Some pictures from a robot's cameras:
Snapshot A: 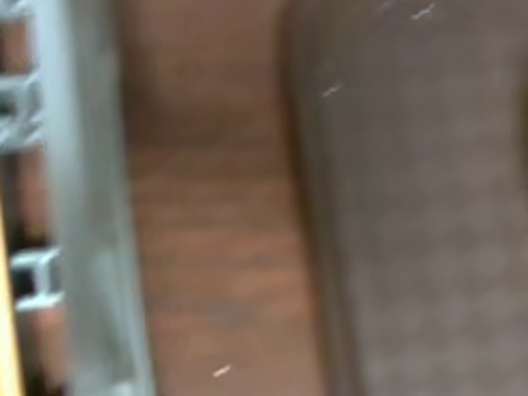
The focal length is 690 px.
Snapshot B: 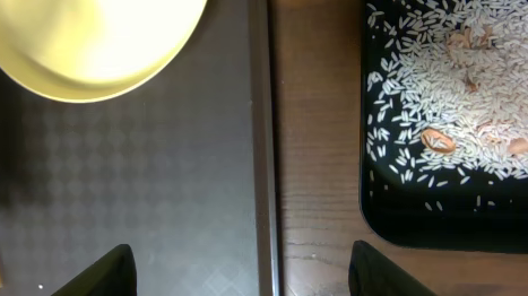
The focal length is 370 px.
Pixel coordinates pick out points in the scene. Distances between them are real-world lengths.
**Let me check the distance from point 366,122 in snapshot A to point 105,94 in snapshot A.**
approx. 4.1 inches

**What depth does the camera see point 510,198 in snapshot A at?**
approx. 10.9 inches

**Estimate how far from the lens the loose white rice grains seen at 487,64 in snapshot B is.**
approx. 8.7 inches

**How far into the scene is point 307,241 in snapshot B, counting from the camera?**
approx. 9.8 inches

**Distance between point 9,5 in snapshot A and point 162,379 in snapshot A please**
approx. 6.0 inches

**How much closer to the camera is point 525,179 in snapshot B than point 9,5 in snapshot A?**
1.6 inches

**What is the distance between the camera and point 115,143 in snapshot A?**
approx. 10.6 inches

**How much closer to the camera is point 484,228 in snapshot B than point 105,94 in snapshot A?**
1.5 inches

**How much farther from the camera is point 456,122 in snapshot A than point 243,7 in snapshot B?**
1.8 inches

